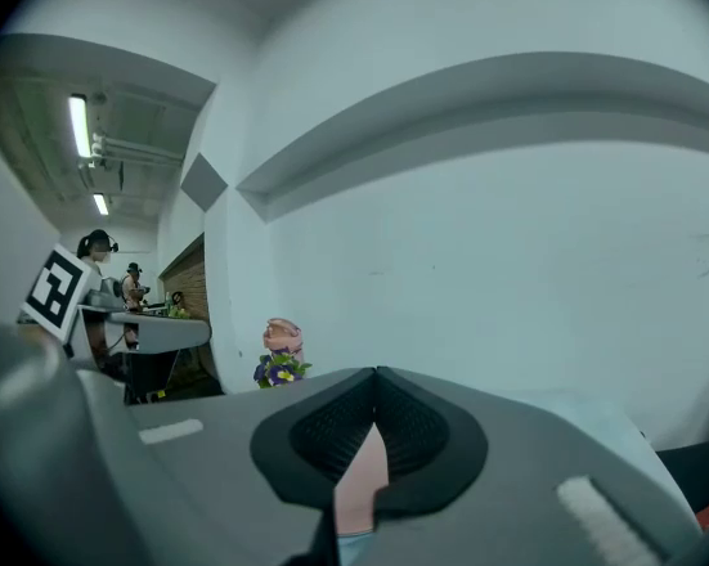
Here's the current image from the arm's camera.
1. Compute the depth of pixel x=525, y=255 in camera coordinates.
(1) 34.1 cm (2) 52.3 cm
1
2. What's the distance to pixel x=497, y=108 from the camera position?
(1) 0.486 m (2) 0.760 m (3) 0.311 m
3
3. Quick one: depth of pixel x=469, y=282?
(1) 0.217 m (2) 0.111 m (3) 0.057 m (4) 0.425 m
4
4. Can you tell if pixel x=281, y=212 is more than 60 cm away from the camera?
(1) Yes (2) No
1
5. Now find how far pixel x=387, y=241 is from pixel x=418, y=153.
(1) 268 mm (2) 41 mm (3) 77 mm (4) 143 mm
1
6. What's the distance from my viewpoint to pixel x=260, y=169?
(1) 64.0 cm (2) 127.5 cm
1
